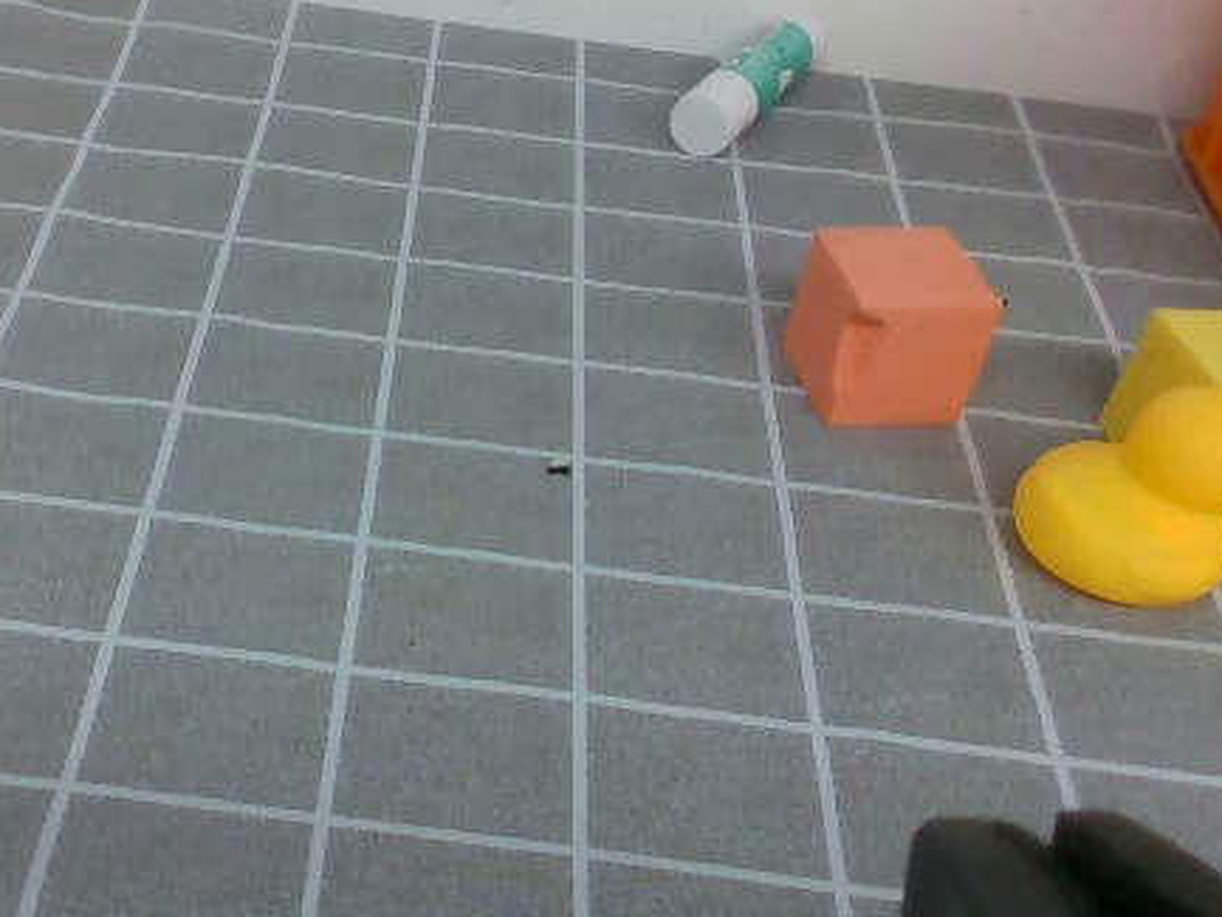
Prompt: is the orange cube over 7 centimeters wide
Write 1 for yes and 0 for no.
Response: 0

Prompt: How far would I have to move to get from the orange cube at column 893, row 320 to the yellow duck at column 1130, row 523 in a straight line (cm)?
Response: 7.1

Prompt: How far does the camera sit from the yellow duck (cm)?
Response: 38.0

